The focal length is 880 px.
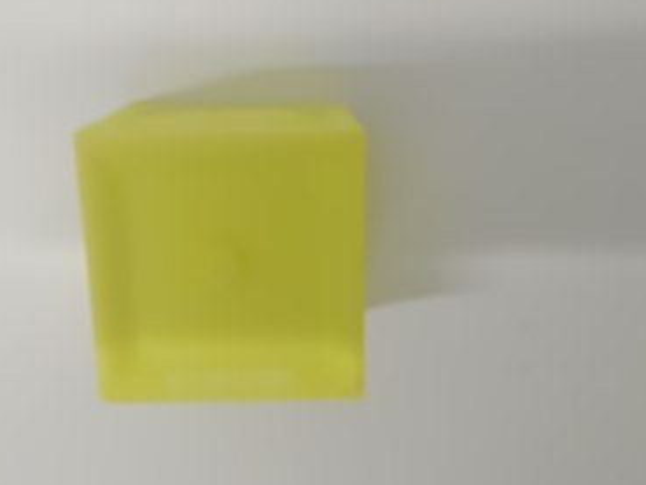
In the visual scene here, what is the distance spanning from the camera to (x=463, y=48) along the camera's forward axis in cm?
21.2

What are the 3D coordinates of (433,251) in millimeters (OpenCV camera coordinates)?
(27, 2, 223)

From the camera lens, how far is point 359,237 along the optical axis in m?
0.171

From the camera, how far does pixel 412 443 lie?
0.237 meters

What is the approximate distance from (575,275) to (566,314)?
10 mm

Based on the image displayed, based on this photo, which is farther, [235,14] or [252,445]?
[252,445]

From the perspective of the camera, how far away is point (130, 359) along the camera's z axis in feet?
0.562

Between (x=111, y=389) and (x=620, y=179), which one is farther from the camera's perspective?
(x=620, y=179)

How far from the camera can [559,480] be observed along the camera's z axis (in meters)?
0.242

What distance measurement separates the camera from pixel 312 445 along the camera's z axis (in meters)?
0.235

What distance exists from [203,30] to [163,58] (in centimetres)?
1.1

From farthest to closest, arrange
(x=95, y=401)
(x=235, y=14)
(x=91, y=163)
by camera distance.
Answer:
(x=95, y=401) > (x=235, y=14) > (x=91, y=163)

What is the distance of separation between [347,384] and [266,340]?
0.74 inches

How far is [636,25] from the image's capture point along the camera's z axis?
0.699ft

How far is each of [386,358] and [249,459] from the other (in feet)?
0.152

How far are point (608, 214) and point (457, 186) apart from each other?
3.8 cm

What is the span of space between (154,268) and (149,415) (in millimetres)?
76

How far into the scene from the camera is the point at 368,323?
22.7cm

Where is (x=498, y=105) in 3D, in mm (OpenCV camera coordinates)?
(41, -32, 215)

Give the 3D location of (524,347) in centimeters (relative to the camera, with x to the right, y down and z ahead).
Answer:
(5.2, 2.7, 23.2)

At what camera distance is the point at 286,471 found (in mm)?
237

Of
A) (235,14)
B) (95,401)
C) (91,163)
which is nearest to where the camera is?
(91,163)

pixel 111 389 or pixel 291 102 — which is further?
pixel 291 102
